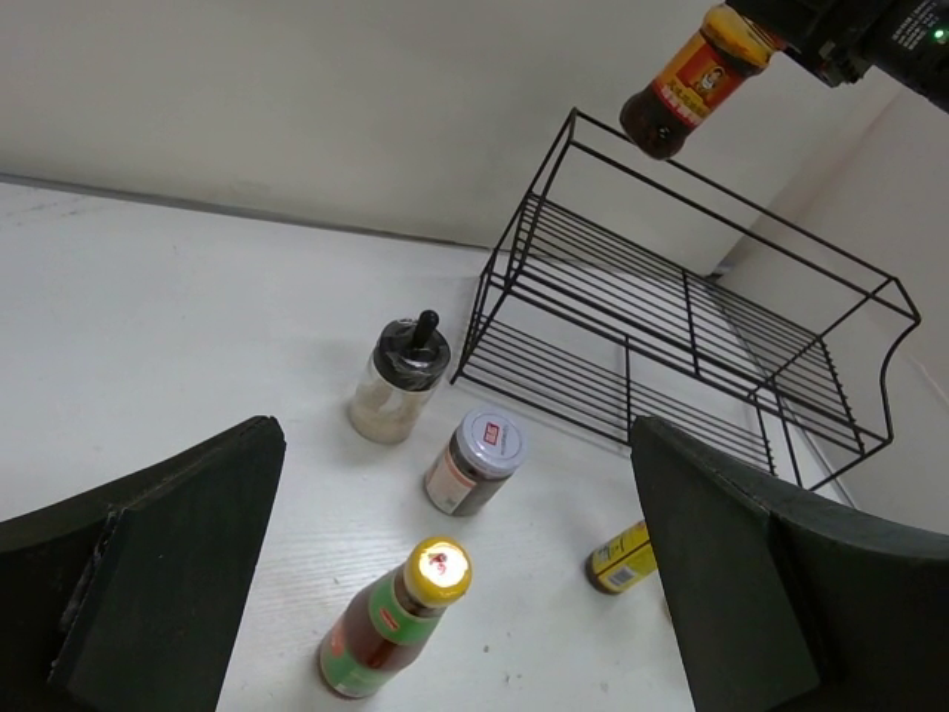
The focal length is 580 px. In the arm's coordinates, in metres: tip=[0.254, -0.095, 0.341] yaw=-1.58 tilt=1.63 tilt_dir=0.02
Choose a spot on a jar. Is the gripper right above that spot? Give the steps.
Jar: at (485, 451)
Going straight down, the gripper lands at: (274, 710)
Error right in the image: about 0.111 m
Error up in the image: about 0.174 m
Image right, in the arm's axes = (cos(yaw), sin(yaw)) = (cos(-1.58), sin(-1.58)) = (-0.009, -1.000)
Image up, in the arm's axes = (-sin(yaw), cos(yaw)) = (1.000, -0.009)
Move = error right * image right + error up * image up = 0.111 * (-0.009, -1.000) + 0.174 * (1.000, -0.009) = (0.173, -0.113) m
New position = tip + move = (0.254, -0.095) + (0.173, -0.113) = (0.427, -0.208) m
Distance to move = sqrt(0.173^2 + (-0.113)^2) = 0.207 m
Lined up (within 0.02 m)? 0.207 >= 0.02, so no
